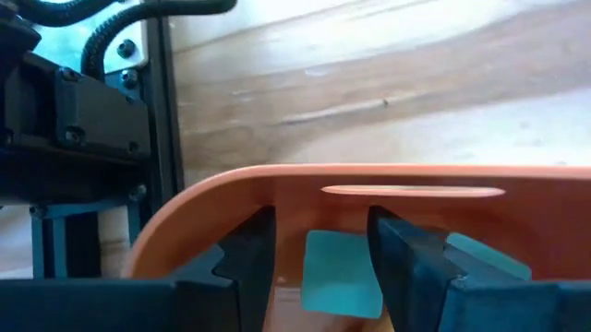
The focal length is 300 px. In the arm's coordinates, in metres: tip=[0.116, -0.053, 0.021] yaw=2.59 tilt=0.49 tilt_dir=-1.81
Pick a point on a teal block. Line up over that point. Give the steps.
Teal block: at (340, 273)
Where the gripper would land: (328, 217)
Error right in the picture ≈ 0.005 m
Error up in the picture ≈ -0.022 m
Picture right, in the arm's axes = (cos(yaw), sin(yaw)) = (cos(2.59), sin(2.59)) = (-0.852, 0.524)
Picture up, in the arm's axes = (-sin(yaw), cos(yaw)) = (-0.524, -0.852)
Move = error right · picture right + error up · picture up = 0.005 · (-0.852, 0.524) + (-0.022) · (-0.524, -0.852) = (0.007, 0.021) m
Goal = tip + move = (0.116, -0.053) + (0.007, 0.021) = (0.123, -0.032) m
Distance to move = √(0.007² + 0.021²) = 0.022 m
Lined up before moving (within 0.02 m)? 0.022 ≥ 0.02, so no
